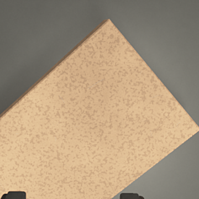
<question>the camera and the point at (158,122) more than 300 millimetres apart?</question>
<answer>Nope</answer>
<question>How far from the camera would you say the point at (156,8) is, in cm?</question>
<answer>The camera is 18.8 centimetres from the point at (156,8).</answer>
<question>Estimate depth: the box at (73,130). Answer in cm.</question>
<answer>Close to 17.6 centimetres.</answer>
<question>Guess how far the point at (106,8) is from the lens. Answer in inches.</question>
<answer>The camera is 7.3 inches from the point at (106,8).</answer>
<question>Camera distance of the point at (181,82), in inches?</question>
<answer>8.0 inches or so.</answer>
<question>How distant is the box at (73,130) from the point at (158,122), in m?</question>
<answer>It's about 0.055 metres.</answer>
